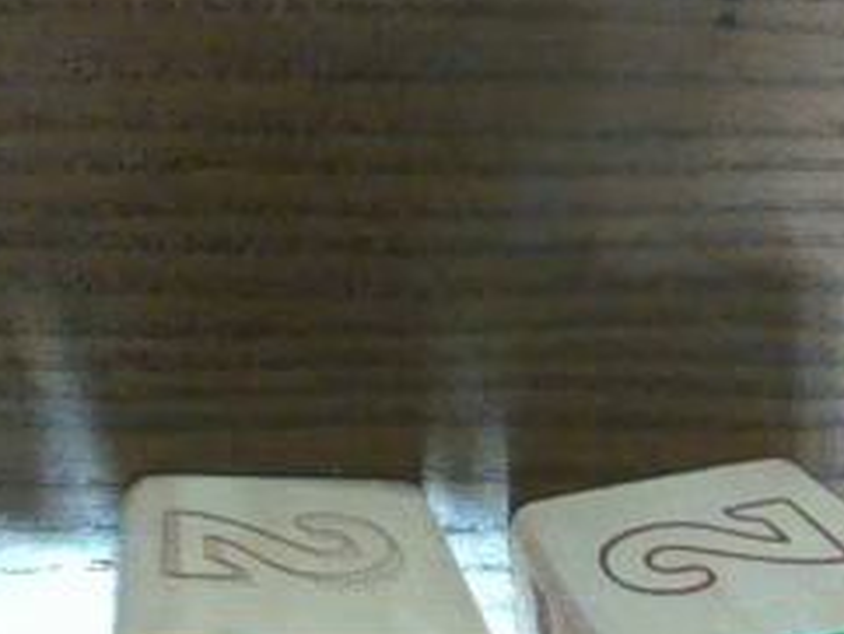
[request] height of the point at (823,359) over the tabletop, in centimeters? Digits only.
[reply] 0.0
